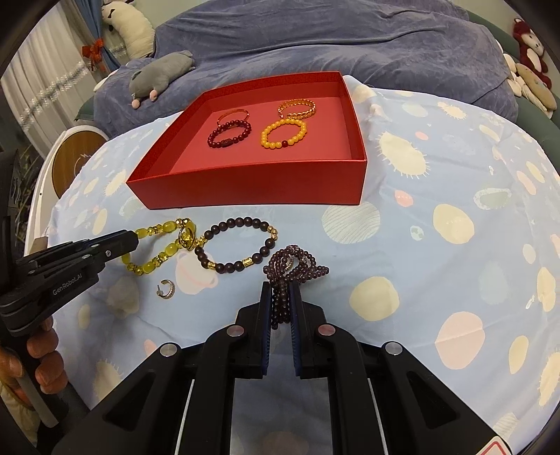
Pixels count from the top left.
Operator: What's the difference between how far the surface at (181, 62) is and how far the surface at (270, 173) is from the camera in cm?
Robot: 66.5
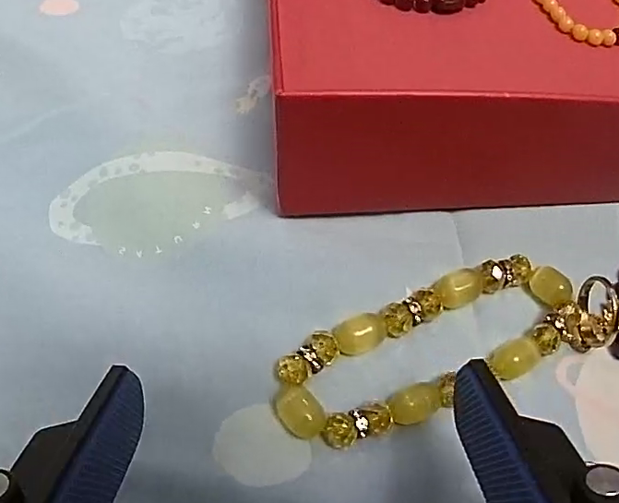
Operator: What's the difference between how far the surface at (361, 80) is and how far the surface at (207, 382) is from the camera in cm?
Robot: 5.7
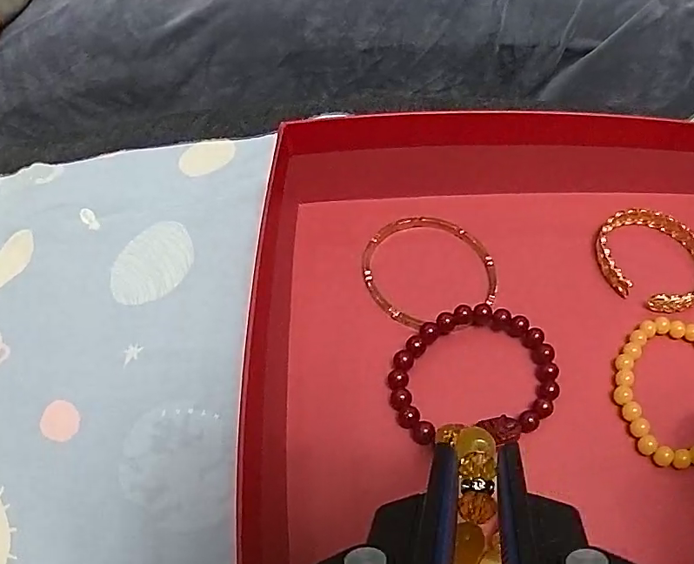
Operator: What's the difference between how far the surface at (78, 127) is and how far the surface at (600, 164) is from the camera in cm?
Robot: 49.6
